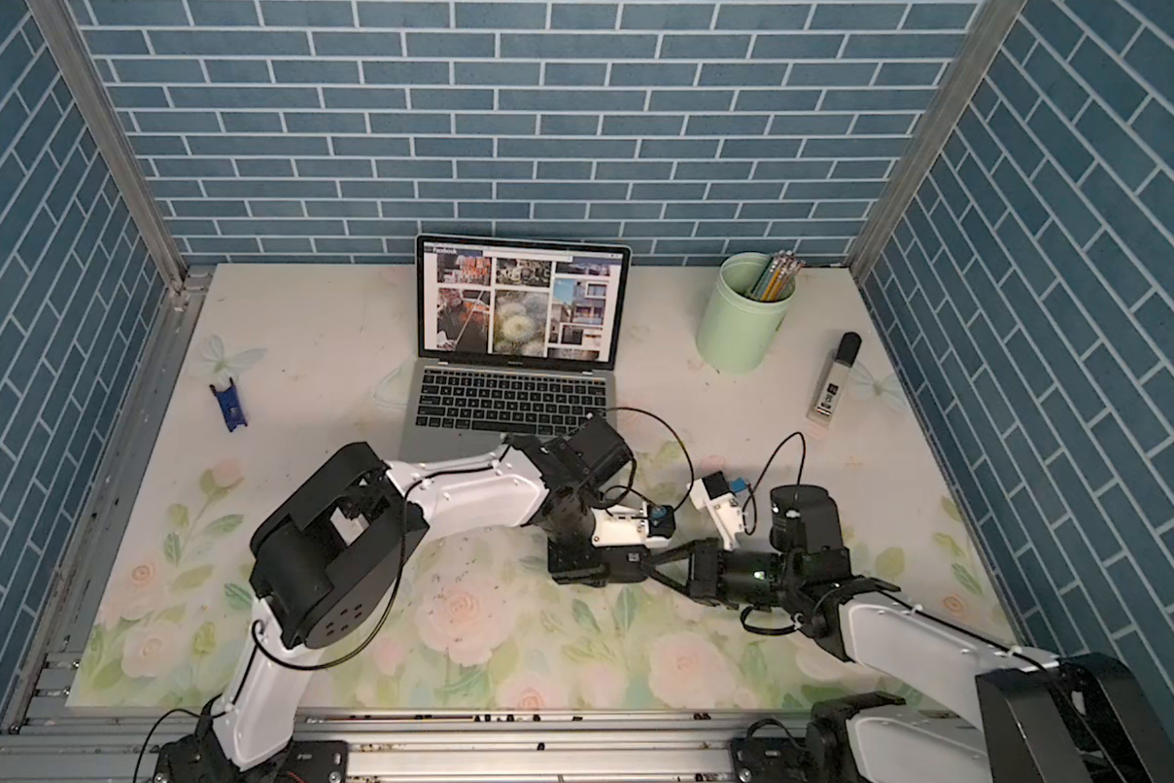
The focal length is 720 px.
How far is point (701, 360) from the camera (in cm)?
111.7
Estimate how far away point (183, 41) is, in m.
0.946
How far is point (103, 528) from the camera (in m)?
0.959
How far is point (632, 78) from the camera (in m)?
0.988
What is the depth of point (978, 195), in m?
0.975
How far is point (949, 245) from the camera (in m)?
1.035
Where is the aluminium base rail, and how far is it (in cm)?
(453, 768), 76.8 cm
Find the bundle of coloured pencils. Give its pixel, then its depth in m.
(776, 280), 1.005 m
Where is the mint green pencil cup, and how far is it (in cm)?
(738, 333), 105.5 cm
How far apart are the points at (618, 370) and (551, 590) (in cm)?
35.7
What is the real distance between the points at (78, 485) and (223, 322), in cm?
32.1
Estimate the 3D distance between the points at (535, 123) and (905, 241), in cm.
62.7
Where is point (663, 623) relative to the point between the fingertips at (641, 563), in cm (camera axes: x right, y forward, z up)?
2.8, 1.0, -7.6
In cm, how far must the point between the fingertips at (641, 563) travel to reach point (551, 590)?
11.8
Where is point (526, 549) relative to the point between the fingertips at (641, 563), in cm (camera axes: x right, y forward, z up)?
-13.4, 7.1, -0.4
